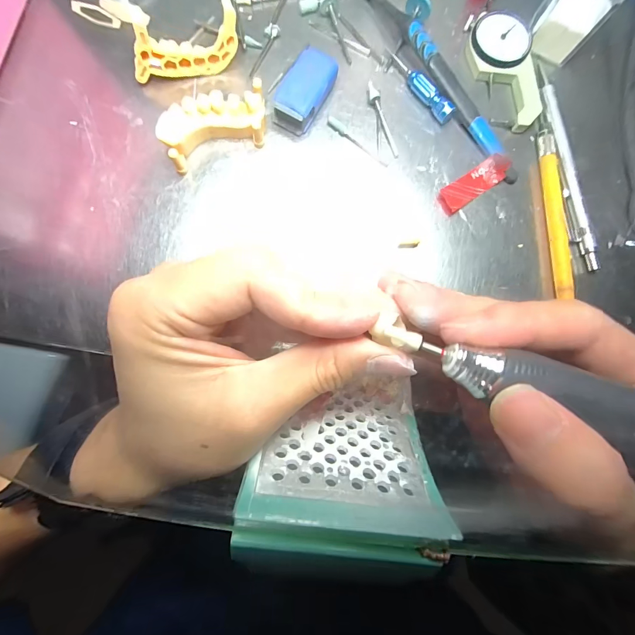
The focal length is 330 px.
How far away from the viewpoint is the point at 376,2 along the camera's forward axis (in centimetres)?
21.8

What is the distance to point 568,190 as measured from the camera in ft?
0.67

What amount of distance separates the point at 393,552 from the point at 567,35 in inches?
12.03

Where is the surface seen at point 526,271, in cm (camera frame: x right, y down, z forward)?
(12.7, -2.8, 20.2)

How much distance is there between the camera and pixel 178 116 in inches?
7.22

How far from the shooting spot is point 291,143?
202 mm

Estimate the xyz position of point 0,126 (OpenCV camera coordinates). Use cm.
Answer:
(-18.1, -11.0, 19.0)

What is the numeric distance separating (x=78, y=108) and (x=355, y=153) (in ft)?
0.54

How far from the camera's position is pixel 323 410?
15.8 cm

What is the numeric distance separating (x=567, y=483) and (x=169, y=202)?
0.21 meters

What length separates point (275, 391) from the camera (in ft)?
0.37

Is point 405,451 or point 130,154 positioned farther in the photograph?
point 130,154

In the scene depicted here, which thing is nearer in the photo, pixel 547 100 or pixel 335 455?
pixel 335 455

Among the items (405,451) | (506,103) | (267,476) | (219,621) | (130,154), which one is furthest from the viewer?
(219,621)

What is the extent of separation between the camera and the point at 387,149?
0.20 meters

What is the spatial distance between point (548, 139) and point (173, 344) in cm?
24.7

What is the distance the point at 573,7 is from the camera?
20.9 cm

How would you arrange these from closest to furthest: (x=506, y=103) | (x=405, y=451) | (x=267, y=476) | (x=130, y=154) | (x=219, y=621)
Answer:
(x=267, y=476) → (x=405, y=451) → (x=130, y=154) → (x=506, y=103) → (x=219, y=621)

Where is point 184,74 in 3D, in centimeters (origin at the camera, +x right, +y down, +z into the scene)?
(-8.0, -14.6, 19.9)

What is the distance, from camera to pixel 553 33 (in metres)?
0.21

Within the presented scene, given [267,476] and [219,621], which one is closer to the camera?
[267,476]

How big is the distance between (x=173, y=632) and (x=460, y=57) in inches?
17.14
